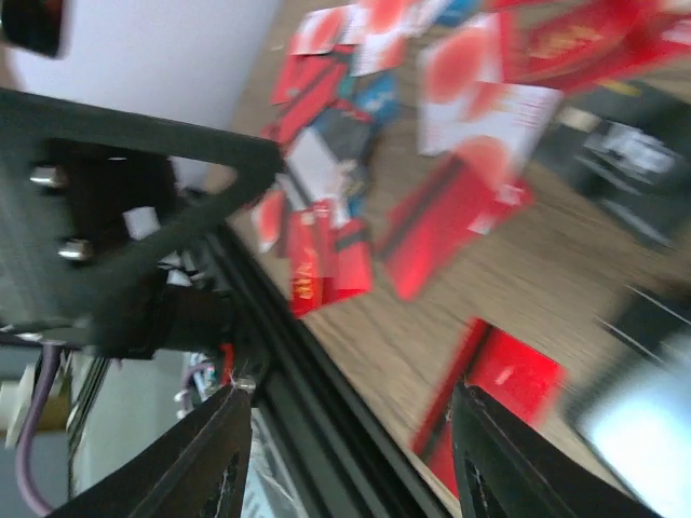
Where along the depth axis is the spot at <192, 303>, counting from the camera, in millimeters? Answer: around 383 mm
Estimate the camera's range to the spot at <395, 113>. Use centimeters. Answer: around 31.6 cm
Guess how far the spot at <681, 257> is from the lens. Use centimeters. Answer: around 16.6 cm
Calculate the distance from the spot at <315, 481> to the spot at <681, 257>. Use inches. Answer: around 9.8 in
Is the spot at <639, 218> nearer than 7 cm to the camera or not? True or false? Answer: false
